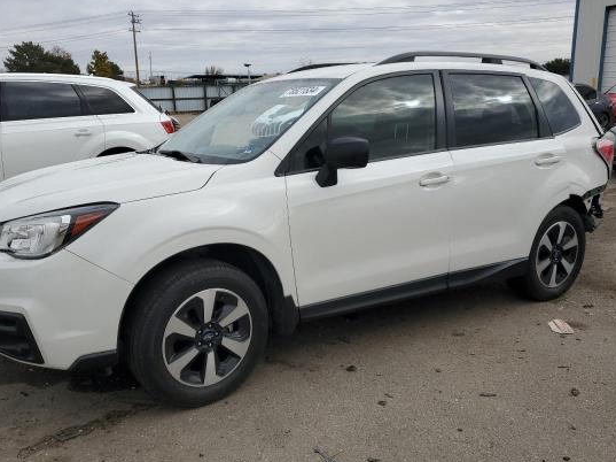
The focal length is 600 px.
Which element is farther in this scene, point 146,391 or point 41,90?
point 41,90

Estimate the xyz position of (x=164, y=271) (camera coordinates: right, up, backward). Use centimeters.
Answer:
(-71, -20, -292)

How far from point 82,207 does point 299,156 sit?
119 centimetres

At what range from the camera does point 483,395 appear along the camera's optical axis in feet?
10.7

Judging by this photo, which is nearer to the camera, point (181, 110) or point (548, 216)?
point (548, 216)

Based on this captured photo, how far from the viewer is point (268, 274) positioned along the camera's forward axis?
3259 mm

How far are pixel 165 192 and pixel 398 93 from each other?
165cm

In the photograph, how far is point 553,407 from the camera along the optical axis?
10.3 feet

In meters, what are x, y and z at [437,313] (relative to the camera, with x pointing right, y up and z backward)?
(0.97, -0.62, -4.48)

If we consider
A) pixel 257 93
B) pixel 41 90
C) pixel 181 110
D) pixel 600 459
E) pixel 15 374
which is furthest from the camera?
pixel 181 110

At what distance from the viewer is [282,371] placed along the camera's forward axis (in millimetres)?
3566

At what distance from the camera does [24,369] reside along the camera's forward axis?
356 cm

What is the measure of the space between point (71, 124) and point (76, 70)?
257 ft

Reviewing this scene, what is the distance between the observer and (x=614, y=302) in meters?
4.66

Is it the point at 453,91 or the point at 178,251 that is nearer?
the point at 178,251

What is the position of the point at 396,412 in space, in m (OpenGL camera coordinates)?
(0.46, -0.95, -3.11)

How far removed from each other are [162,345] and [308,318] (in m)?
0.88

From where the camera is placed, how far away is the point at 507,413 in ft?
10.1

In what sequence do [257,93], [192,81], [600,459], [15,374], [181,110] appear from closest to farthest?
1. [600,459]
2. [15,374]
3. [257,93]
4. [181,110]
5. [192,81]

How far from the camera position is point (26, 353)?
108 inches

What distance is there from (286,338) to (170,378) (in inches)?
48.6

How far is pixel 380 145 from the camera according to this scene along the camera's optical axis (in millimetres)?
3629

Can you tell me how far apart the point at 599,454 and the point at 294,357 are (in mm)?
1755
